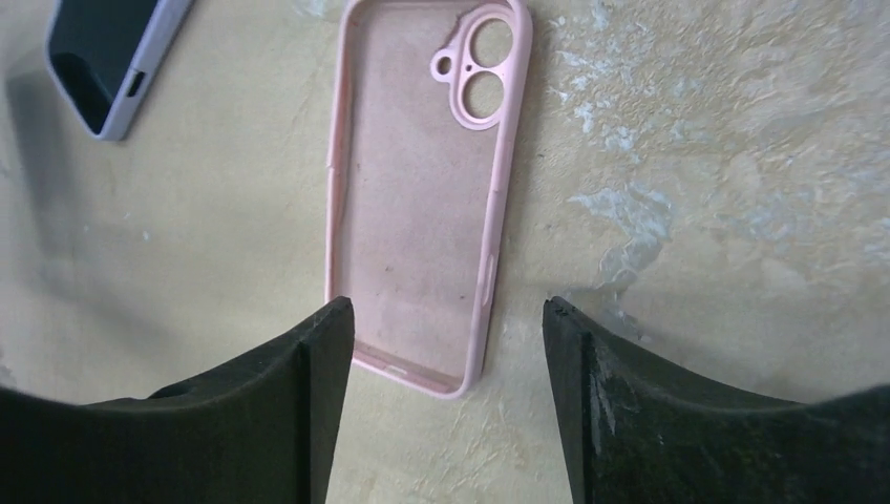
(1) Quick sanity check: is the pink case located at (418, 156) closer than 0.1 m to the end effector tips?
Solution: Yes.
(2) In this wrist-cam shot, is the phone located at (109, 37) on the left or the right side of the fingers?
Solution: Left.
(3) How far in front of the tool tip does the phone located at (109, 37) sit along the tool axis, ignoring sideways offset?
Solution: Approx. 0.162 m.
